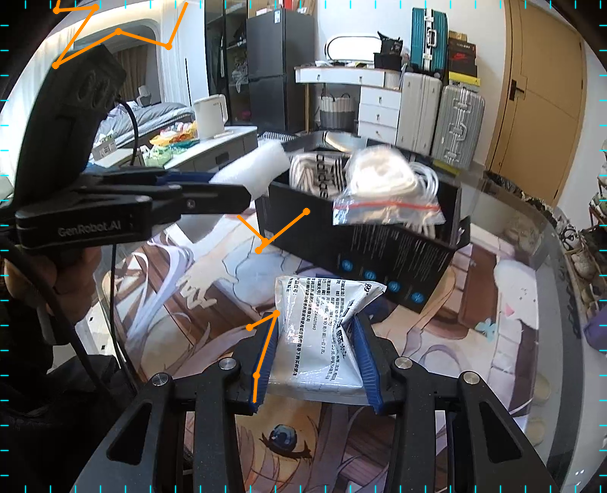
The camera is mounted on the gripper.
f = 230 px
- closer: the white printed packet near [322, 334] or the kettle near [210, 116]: the white printed packet
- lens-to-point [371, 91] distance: 148 cm
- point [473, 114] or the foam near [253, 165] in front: the foam near [253, 165]
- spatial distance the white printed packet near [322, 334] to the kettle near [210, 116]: 120 cm
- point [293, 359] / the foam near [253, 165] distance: 12 cm
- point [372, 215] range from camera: 15 cm
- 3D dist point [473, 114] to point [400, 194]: 178 cm
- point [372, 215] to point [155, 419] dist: 16 cm
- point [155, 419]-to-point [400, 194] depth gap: 11 cm
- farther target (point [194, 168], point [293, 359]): point [194, 168]
